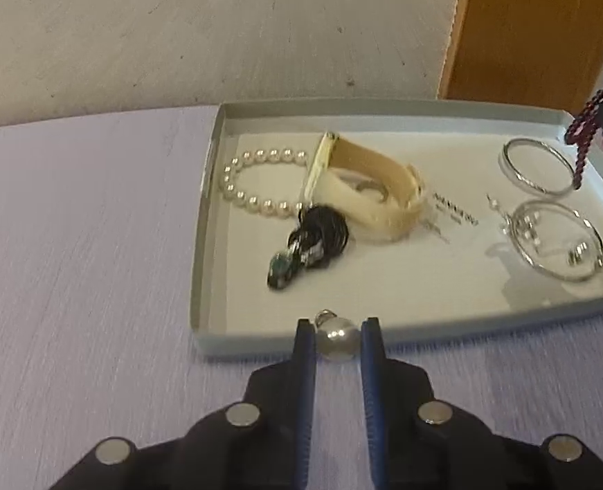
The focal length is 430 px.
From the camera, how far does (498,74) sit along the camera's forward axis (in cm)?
32.7

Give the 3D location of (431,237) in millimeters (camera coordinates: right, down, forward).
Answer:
(78, -4, 247)

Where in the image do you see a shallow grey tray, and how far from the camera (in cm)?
(202, 275), 21.2 cm

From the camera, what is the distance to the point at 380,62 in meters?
0.339

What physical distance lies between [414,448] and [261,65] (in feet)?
1.098

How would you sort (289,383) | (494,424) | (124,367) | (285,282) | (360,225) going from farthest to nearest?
(360,225) > (285,282) > (124,367) > (494,424) > (289,383)

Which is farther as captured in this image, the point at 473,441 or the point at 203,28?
the point at 203,28

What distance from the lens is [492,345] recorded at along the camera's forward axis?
0.200 m

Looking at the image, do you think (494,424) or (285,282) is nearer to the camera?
(494,424)

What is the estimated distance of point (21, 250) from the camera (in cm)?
23.7

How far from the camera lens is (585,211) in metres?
0.265

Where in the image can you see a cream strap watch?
[383, 192]

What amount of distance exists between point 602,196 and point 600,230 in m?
0.042

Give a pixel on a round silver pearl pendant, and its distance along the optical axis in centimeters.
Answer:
(338, 336), 12.8 centimeters

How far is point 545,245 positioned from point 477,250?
0.171 feet

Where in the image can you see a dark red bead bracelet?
(582, 144)

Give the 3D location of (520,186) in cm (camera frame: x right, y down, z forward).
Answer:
(16.0, -4.3, 28.1)

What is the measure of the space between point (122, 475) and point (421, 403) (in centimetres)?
5.8

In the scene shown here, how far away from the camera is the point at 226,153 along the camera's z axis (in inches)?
11.41

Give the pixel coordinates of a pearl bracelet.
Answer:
[252, 180]

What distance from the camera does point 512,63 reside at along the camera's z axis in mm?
317

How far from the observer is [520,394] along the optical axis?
0.592 ft
